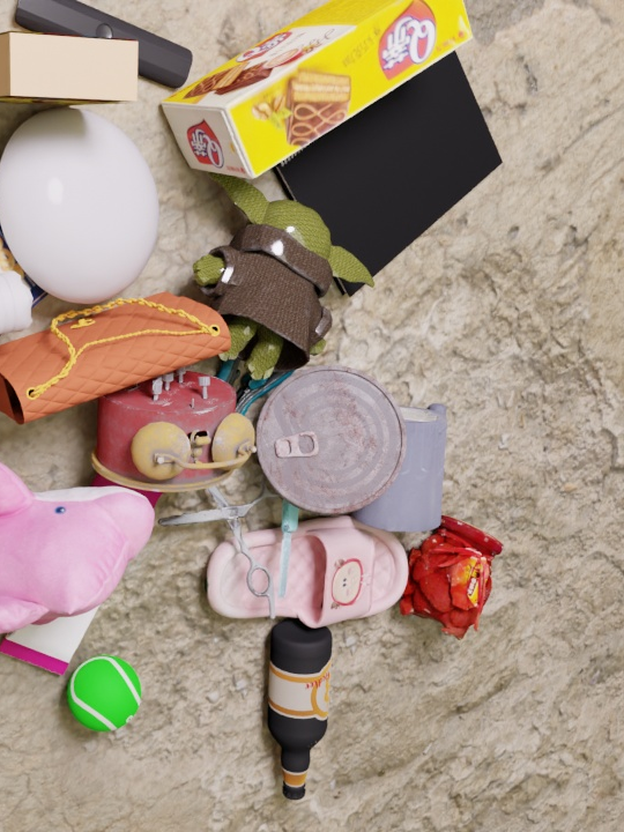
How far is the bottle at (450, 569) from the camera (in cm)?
106.4
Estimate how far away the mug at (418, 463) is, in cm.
102.2
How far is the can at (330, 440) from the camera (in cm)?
94.1
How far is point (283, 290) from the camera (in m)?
0.844
